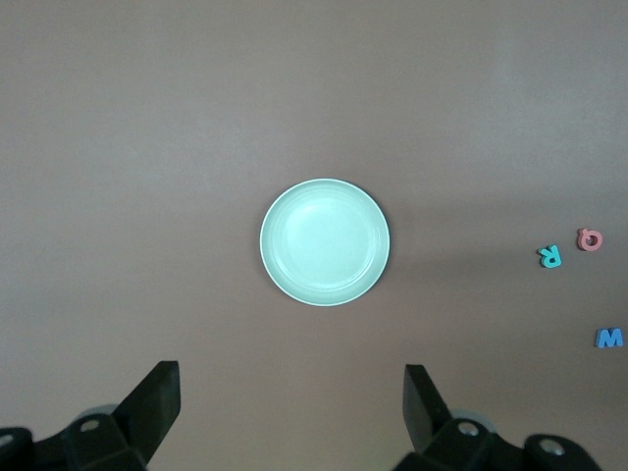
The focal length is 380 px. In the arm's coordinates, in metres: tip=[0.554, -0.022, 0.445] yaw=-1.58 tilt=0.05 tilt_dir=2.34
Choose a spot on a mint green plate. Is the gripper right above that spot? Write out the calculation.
Mint green plate: at (324, 237)
Spot straight below the gripper: (321, 243)
Error right in the image ≈ 0.004 m
Error up in the image ≈ 0.009 m
Image right, in the arm's axes = (cos(yaw), sin(yaw)) = (cos(-1.58), sin(-1.58)) = (-0.009, -1.000)
Image up, in the arm's axes = (-sin(yaw), cos(yaw)) = (1.000, -0.009)
Move = error right × image right + error up × image up = 0.004 × (-0.009, -1.000) + 0.009 × (1.000, -0.009) = (0.009, -0.004) m
Target = tip + move = (0.554, -0.022) + (0.009, -0.004) = (0.563, -0.026) m
Distance to move = √(0.009² + (-0.004)²) = 0.010 m
Lined up (within 0.02 m)? 0.010 < 0.02, so yes
